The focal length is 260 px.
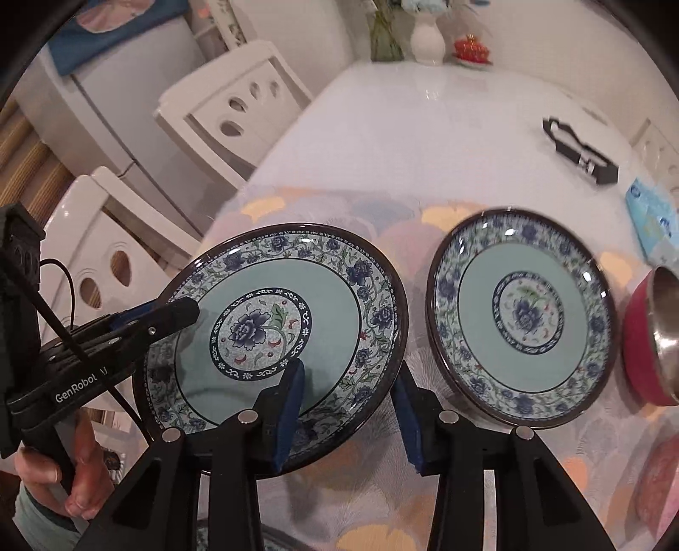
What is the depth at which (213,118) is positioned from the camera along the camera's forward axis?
12.95 inches

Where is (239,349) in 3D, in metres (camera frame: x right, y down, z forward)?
(-0.062, 0.029, 0.149)

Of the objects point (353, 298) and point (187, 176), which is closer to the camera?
point (353, 298)

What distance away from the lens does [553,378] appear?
0.14 metres

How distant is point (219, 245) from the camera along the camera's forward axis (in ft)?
0.61

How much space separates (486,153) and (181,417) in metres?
0.40

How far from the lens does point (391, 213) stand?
0.22m

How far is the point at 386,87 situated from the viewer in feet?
1.27

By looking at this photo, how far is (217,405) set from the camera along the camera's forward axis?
128 millimetres

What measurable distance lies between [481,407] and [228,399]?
0.15 meters

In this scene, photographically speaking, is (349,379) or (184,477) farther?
(349,379)

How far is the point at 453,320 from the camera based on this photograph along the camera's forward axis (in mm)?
168

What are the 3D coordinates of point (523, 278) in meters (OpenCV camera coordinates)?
(0.144, -0.018, 0.171)

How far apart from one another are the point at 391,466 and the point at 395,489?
17 millimetres

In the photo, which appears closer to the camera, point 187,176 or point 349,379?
point 349,379

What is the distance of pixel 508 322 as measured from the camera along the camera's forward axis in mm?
162

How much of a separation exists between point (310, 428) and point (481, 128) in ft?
1.37
